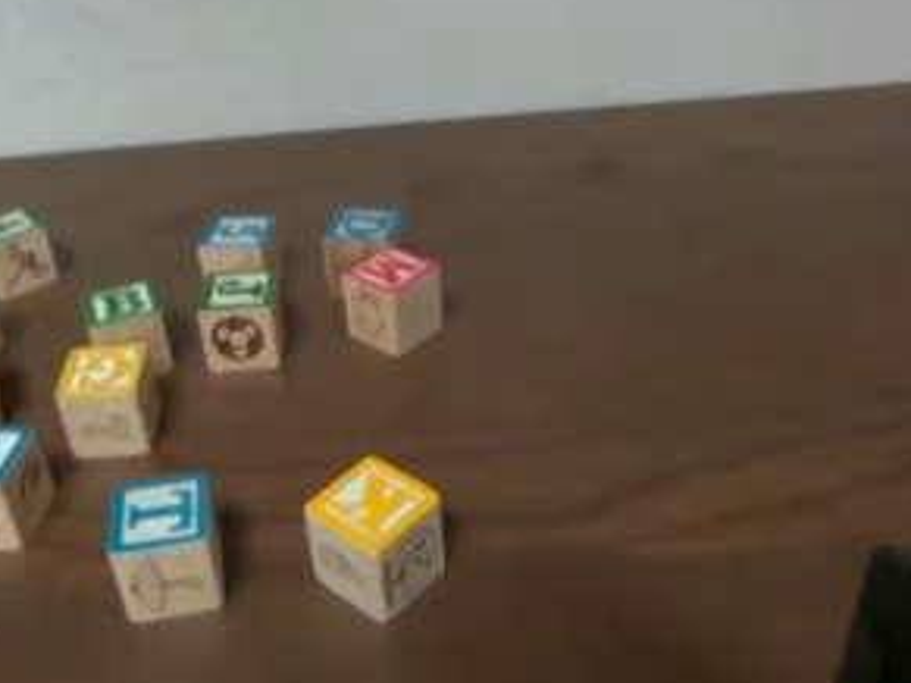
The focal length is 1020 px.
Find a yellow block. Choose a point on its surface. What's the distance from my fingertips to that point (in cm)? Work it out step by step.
Where the fingertips would meet: pixel (313, 659), depth ≈ 9.5 cm
Yellow block: pixel (377, 499), depth ≈ 30.1 cm
Ahead = object depth - fingertip depth = 30.1 - 9.5 = 20.6 cm
Right of the fingertips ≈ 1.8 cm
Down from the fingertips ≈ 2.8 cm
Total distance = √(ahead² + right² + down²) = √(20.6² + 1.8² + 2.8²) = 20.9 cm
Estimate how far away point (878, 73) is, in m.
0.586
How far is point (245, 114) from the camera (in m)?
0.619
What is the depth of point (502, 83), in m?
0.601
